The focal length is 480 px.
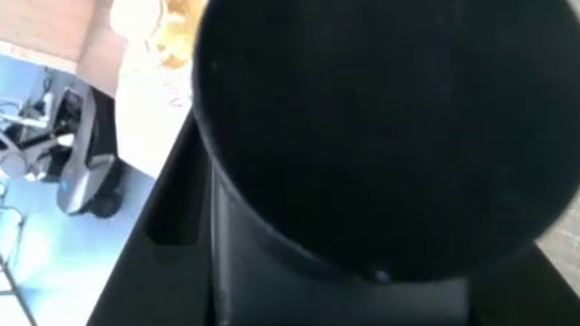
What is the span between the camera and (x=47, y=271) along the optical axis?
247.7cm

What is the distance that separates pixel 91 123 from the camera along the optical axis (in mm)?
1866

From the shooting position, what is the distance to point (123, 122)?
1.401 feet

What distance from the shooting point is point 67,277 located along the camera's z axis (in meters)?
2.309

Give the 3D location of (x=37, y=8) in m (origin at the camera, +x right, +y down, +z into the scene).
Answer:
(-0.431, -0.263, 0.768)

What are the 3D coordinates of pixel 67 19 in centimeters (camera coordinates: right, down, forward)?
(-39.4, -25.3, 80.6)

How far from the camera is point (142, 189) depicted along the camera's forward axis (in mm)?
1961

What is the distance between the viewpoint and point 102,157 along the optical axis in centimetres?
191.0

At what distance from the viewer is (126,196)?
2.048 m

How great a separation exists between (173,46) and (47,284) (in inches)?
97.93

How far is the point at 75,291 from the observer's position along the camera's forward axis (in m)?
2.222

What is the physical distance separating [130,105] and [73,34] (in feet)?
1.649

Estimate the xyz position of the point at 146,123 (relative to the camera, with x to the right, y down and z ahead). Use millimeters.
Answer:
(-135, -37, 441)

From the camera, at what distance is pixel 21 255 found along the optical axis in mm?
2773
